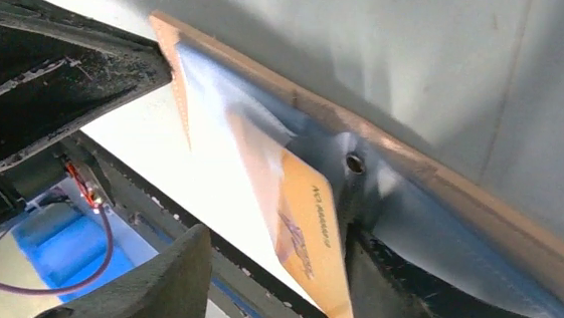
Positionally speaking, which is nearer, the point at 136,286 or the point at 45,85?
the point at 136,286

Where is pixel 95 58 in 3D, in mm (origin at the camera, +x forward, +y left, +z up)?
(150, 64, 34)

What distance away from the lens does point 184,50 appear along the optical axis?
5.85 inches

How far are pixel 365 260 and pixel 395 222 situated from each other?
0.66 inches

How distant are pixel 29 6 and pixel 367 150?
0.12m

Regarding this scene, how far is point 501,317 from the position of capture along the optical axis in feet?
0.23

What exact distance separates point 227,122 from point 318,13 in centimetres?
5.9

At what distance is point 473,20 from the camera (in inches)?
3.17

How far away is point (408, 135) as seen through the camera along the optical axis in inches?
4.26

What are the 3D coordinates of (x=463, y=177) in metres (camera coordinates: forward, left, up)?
(0.103, -0.043, -0.004)

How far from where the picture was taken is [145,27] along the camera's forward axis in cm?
17.6

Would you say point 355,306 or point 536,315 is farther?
point 355,306

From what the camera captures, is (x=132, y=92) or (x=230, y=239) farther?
(x=230, y=239)

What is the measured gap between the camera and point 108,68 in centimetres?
15.3

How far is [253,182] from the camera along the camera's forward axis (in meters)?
0.16

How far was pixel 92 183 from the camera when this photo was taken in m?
0.43

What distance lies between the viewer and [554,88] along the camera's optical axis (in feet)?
0.25

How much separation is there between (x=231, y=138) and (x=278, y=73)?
0.04 metres

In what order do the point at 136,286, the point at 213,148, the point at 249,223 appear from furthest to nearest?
1. the point at 249,223
2. the point at 213,148
3. the point at 136,286

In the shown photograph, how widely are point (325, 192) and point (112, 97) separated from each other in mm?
87

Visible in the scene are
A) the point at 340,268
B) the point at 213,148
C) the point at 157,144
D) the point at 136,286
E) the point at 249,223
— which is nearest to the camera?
the point at 136,286

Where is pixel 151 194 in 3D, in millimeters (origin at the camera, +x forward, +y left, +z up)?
(335, 102, -28)
